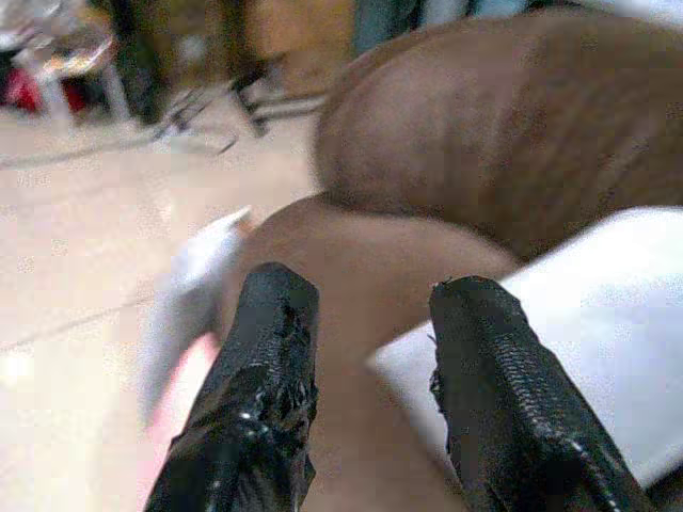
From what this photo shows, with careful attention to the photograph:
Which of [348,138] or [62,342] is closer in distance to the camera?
[348,138]

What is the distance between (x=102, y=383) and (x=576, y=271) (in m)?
0.938

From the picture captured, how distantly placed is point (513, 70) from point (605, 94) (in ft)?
0.450

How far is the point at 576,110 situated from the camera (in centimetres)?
63.5

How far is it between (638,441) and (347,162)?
0.553 meters

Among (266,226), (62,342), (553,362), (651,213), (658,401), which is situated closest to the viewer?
(553,362)

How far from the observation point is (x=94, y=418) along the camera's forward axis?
2.870 ft

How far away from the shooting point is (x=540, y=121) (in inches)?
26.17

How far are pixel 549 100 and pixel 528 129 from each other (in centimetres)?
4.9

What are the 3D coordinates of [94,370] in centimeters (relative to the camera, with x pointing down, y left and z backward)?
(25.7, 55.1, -94.8)

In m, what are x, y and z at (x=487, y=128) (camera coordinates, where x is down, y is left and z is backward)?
(-0.205, -0.233, -0.704)

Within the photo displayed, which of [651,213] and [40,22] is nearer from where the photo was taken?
[651,213]

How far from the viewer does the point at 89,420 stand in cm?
87.1

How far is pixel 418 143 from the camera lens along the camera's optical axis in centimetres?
73.1

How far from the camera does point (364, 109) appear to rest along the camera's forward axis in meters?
0.705

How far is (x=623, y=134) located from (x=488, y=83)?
0.211 meters

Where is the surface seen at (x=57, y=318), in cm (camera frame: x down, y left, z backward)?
(15.6, 69.5, -103.8)

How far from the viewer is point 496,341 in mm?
73

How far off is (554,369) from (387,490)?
44.5 centimetres

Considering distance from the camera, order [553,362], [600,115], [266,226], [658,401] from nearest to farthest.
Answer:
[553,362], [658,401], [600,115], [266,226]

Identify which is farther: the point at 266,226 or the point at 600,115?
the point at 266,226

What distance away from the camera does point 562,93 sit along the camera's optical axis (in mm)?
646

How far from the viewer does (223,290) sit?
26.99 inches
